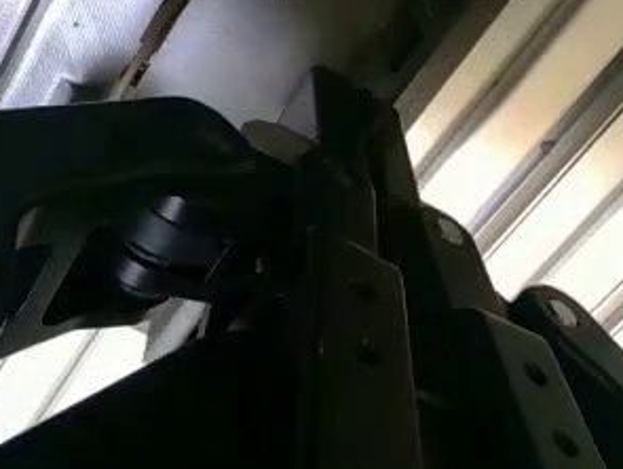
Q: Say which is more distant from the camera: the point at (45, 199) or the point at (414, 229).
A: The point at (414, 229)
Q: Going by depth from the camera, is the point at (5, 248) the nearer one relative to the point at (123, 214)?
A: Yes
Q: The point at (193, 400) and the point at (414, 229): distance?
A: 4.5 cm
